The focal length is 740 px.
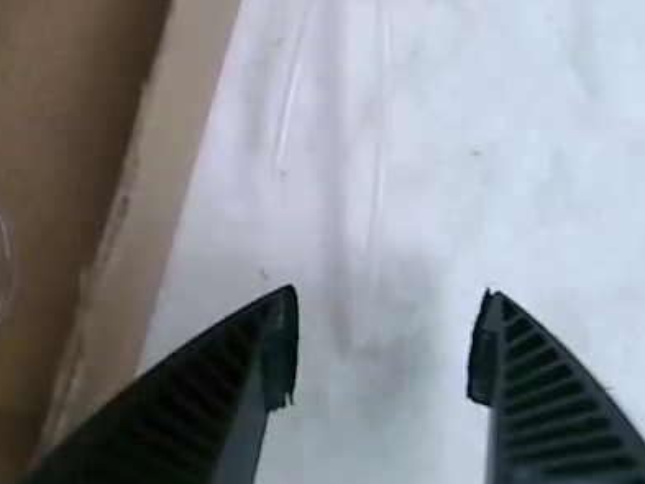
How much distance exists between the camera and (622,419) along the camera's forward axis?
3.82 inches

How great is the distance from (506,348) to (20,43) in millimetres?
108

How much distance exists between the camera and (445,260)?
142mm

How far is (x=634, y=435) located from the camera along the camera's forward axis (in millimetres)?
94

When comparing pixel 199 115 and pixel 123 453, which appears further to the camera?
pixel 199 115

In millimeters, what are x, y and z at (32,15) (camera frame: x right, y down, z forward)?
(-56, -44, 146)

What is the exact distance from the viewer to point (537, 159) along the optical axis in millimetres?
143

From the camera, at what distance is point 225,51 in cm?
14.5

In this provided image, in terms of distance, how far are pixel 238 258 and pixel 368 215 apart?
26 mm

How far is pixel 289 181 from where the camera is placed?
14.4 centimetres

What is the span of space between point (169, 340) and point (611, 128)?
0.095 m

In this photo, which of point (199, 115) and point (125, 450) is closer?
point (125, 450)

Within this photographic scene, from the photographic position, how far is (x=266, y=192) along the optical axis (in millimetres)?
144

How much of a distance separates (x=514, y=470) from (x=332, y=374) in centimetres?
5.5

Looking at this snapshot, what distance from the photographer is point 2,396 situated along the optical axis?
0.144m

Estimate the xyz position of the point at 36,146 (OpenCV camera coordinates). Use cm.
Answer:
(-5.5, -1.8, 14.5)

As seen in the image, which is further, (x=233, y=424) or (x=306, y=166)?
(x=306, y=166)
